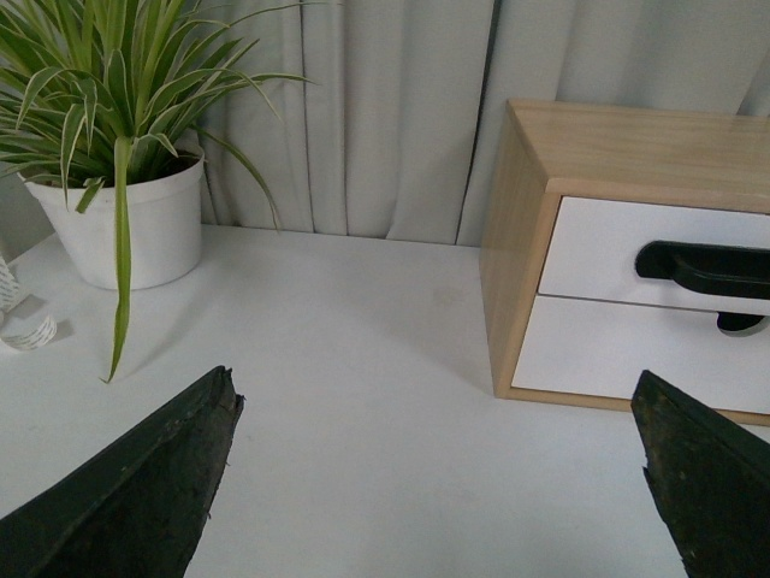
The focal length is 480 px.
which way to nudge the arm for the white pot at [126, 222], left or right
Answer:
Hmm, left.
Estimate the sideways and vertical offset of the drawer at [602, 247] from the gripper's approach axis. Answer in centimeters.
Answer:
Move the gripper 14.5 cm to the right and 7.4 cm down.
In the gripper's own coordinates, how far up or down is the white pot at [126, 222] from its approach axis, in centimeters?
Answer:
The gripper should go 8.3 cm down.
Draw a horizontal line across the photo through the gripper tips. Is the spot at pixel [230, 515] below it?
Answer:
Yes.
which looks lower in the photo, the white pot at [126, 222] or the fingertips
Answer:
In the photo, the fingertips appear lower than the white pot at [126, 222].
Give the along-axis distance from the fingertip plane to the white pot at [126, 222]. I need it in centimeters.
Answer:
About 30.6 cm.
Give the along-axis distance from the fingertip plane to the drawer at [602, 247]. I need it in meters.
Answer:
Looks like 0.234 m.
